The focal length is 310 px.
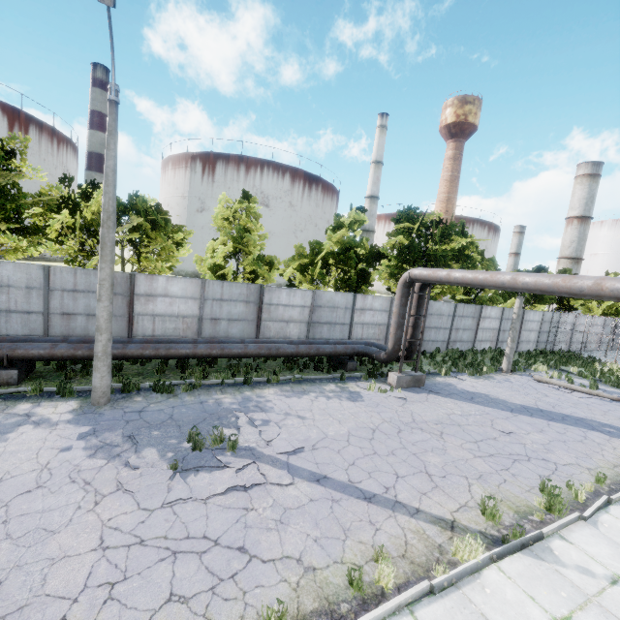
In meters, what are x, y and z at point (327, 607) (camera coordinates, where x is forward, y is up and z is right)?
(4.35, -4.18, 0.25)

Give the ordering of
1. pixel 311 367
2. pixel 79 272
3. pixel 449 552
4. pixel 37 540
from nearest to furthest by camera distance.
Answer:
pixel 37 540, pixel 449 552, pixel 79 272, pixel 311 367

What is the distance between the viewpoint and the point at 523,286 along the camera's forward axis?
9242 millimetres

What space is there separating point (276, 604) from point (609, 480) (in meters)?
9.62

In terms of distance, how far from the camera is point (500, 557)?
5.46 metres

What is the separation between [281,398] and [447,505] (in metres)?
6.14

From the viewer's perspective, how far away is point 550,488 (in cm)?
710

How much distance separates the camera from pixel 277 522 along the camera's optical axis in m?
5.71

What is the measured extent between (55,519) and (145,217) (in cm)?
1481

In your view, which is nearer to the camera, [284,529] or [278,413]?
[284,529]

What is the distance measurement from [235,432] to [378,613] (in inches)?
210

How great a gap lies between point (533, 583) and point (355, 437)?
186 inches

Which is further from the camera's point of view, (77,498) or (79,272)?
(79,272)

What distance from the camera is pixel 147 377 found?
11.8 metres

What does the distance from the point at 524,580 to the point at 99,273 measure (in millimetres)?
11584

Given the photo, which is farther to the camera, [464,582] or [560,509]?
[560,509]

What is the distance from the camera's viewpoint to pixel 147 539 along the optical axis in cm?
507

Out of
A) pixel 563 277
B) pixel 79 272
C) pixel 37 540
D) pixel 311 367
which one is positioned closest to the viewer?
pixel 37 540

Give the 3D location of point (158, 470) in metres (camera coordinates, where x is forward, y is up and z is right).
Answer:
(6.66, -3.44, -3.26)

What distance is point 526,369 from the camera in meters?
20.6

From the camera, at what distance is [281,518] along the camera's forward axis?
5.82 metres

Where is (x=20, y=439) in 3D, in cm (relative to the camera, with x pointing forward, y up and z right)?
(723, -301, -674)

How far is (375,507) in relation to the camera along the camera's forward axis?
6402 mm
